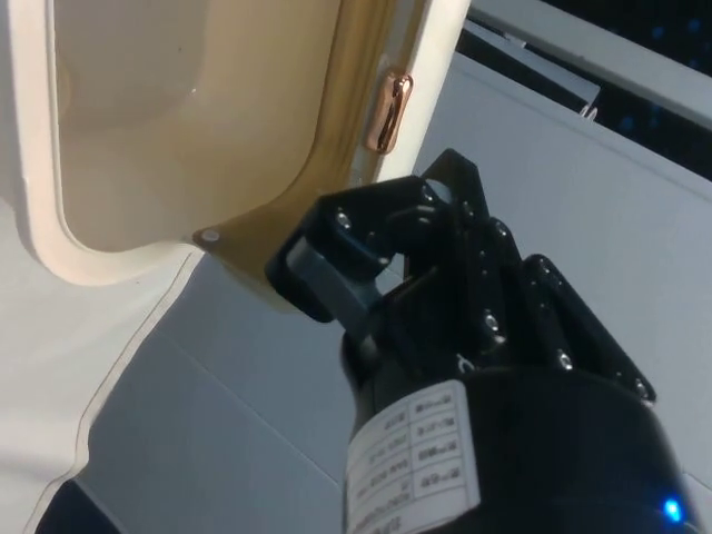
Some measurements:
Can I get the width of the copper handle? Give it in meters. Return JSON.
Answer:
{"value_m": 0.014}
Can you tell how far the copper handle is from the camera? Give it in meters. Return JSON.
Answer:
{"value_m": 0.330}
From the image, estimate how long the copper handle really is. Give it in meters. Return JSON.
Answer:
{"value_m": 0.041}
